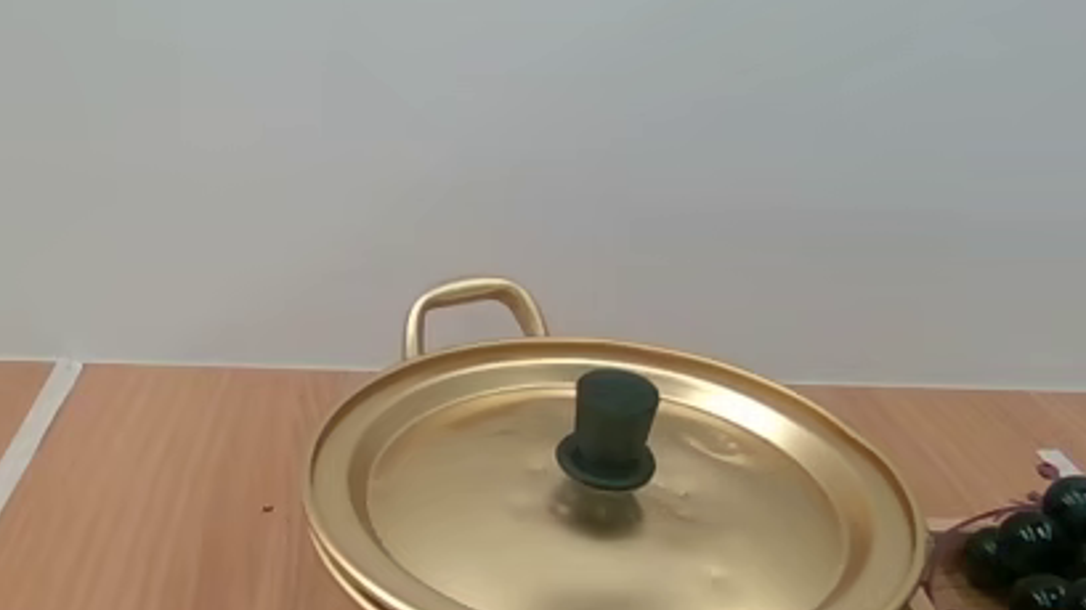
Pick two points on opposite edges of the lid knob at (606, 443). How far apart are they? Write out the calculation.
Actual span ≈ 3.3 cm
Edge pixels: (605, 489), (610, 370)
Apparent span = √((610 - 605)² + (489 - 370)²) = 119 px
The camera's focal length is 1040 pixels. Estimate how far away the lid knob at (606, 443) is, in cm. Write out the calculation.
Distance from the camera = focal length · actual span / apparent span = 1040 · 3.3 / 119 = 28.8 cm
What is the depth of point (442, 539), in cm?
26.9
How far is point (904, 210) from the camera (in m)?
0.470
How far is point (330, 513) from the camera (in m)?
0.274
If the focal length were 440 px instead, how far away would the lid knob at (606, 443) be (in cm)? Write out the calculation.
Distance from the camera = focal length · actual span / apparent span = 440 · 3.3 / 119 = 12.2 cm
